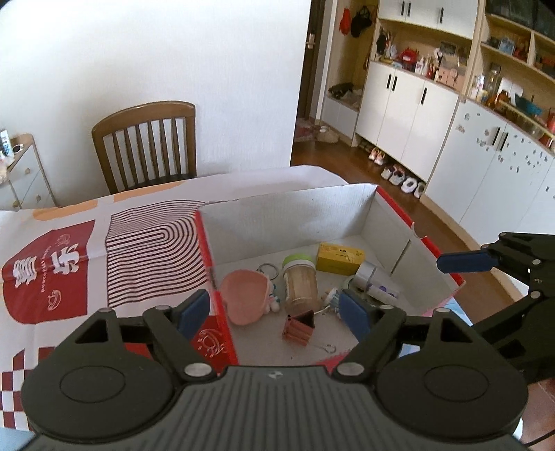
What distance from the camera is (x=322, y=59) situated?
246.9cm

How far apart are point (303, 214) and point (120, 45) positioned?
3.296 ft

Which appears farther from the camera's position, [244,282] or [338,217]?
[338,217]

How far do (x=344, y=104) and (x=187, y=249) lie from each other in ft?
8.86

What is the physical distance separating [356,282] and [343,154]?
240.4 centimetres

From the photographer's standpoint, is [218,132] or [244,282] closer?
[244,282]

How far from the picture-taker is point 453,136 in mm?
1510

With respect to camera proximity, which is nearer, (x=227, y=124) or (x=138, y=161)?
(x=138, y=161)

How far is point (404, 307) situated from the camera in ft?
1.13

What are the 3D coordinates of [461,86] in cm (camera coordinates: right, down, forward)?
(141.9, -110.0, 136.4)

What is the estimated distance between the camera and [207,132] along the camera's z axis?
1.12 meters

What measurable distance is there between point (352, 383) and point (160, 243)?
1.285 ft

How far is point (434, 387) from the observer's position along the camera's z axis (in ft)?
0.15

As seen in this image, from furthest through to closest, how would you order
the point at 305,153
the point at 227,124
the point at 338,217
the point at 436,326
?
the point at 305,153 → the point at 227,124 → the point at 338,217 → the point at 436,326

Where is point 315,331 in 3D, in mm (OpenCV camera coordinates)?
(51, 128, 314)

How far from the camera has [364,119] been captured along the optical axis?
7.635ft

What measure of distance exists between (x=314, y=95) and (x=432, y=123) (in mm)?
1613

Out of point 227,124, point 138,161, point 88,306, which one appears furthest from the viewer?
point 227,124

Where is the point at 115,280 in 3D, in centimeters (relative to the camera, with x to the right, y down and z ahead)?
(-23.8, 7.3, 33.0)

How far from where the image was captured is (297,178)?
0.58 m

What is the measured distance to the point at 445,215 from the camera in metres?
1.76

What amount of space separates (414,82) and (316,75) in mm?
1359

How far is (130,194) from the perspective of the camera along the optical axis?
488 mm
